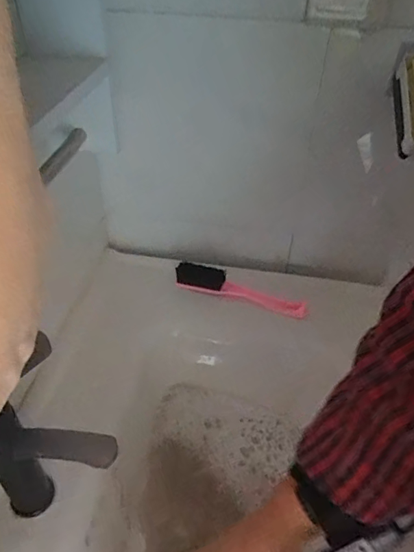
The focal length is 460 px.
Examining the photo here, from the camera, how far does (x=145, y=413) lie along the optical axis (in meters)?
0.64

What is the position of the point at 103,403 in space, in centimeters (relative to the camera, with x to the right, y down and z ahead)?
(-14.1, 17.5, 62.3)

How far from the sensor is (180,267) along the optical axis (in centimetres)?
70.8

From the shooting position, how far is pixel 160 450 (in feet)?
2.02

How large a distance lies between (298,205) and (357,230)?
109 mm

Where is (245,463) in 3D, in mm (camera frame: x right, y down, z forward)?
(50, 249, 607)

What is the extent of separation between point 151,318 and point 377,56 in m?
0.46

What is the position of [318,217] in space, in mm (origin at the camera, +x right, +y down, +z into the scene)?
(168, -88, 686)

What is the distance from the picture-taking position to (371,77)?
1.858 ft

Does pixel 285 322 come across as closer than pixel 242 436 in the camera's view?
No

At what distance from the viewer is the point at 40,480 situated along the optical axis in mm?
474

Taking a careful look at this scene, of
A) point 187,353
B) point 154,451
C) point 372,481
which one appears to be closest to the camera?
point 372,481

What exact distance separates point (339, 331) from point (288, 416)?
16.8 cm

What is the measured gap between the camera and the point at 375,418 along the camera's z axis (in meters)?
0.37

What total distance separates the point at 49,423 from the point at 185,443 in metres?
0.18

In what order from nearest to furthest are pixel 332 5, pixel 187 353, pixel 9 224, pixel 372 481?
pixel 9 224
pixel 372 481
pixel 332 5
pixel 187 353

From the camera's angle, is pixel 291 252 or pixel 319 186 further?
pixel 291 252

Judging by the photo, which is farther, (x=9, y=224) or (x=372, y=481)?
(x=372, y=481)

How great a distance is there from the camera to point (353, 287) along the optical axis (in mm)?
731

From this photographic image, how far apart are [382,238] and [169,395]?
1.319 feet

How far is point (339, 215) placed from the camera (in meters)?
0.69

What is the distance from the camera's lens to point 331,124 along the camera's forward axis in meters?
0.60

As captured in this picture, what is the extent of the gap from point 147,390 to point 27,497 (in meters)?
0.23
